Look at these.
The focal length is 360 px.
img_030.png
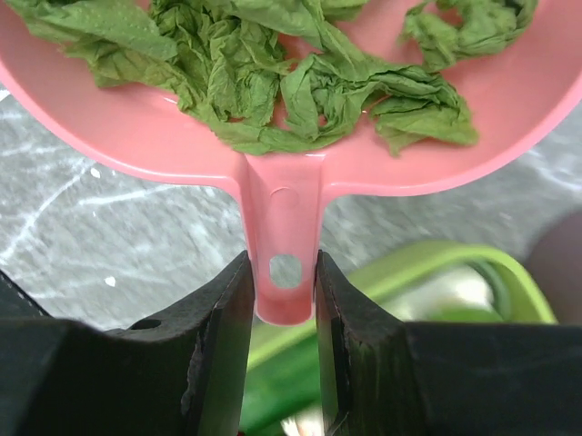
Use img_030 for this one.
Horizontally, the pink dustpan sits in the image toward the right.
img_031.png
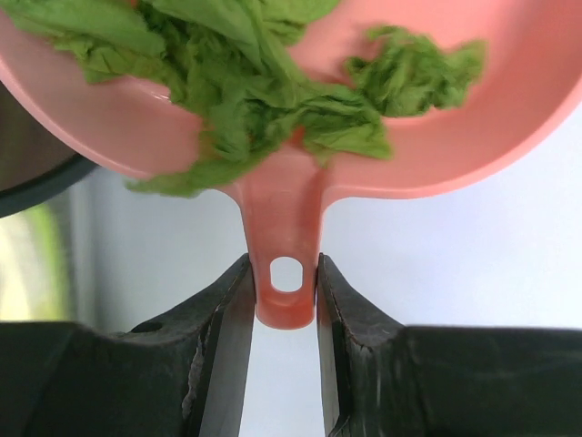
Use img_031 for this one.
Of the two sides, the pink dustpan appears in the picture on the left.
